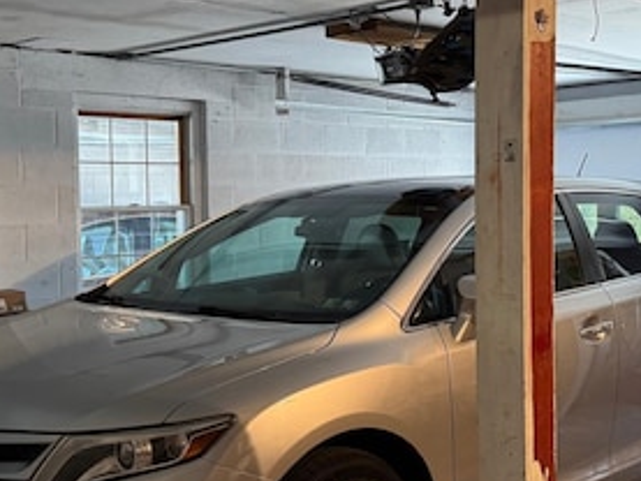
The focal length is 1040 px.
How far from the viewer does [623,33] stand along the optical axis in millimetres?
5697

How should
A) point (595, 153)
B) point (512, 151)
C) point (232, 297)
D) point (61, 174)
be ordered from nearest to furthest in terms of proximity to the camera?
point (512, 151)
point (232, 297)
point (61, 174)
point (595, 153)

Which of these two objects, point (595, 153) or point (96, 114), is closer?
point (96, 114)

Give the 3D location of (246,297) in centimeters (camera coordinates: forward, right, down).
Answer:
(370, -26, 20)

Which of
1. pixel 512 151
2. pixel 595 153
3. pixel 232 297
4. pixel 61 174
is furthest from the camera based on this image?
pixel 595 153

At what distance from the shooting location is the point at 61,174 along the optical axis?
19.5ft

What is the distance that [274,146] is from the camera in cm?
715

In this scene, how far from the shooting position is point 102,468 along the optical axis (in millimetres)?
2670

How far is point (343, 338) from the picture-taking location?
317cm

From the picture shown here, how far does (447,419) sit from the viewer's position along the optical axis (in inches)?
131

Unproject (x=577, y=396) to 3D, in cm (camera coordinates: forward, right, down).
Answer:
(385, 95, 58)

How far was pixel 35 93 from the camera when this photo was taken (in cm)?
582

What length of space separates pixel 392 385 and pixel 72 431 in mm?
969

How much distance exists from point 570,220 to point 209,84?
3153 mm

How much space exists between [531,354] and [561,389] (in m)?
1.37

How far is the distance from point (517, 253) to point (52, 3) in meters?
2.86

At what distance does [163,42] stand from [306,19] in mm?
1008

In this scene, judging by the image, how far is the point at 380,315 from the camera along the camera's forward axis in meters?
3.32

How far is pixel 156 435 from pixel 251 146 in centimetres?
446

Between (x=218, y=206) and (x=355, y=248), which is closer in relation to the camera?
(x=355, y=248)

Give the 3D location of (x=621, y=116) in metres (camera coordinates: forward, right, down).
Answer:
(8.01, 2.31, -0.95)

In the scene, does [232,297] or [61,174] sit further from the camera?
[61,174]

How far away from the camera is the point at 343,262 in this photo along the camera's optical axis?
147 inches
